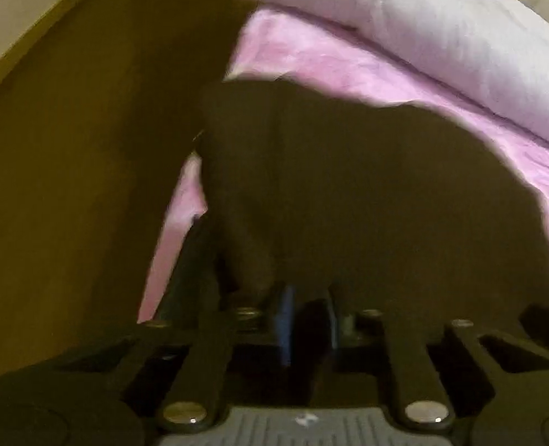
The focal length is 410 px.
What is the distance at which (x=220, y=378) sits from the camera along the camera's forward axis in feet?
0.247

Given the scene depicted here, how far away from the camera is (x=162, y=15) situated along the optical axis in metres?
1.315

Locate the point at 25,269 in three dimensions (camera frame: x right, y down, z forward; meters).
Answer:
(-0.559, 0.109, 0.791)

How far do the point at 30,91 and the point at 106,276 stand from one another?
63.6cm

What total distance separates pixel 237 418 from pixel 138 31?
143.9 cm

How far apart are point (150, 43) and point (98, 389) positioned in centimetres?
137.0

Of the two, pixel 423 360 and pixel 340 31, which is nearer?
pixel 423 360

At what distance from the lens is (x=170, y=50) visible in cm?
123.0

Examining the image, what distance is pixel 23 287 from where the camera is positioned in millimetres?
772

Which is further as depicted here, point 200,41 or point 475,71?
point 200,41

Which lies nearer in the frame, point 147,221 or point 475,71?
point 475,71

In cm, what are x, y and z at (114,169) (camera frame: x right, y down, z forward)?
(-40.4, -13.1, 97.4)

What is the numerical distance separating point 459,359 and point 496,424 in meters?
0.026

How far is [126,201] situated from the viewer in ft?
3.081

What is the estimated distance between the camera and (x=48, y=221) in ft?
2.826

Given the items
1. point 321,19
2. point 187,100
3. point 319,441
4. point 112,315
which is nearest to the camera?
point 319,441

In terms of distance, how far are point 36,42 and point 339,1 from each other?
1067 millimetres

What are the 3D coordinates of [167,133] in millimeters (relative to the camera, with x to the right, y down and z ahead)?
(-293, -240, 1068)

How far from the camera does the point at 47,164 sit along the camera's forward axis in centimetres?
92.7

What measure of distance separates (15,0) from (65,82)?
0.310 m

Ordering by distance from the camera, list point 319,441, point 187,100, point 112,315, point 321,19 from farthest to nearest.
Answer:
point 187,100 → point 112,315 → point 321,19 → point 319,441

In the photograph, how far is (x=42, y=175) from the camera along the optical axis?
91.0 cm

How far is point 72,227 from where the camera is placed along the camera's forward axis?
872mm
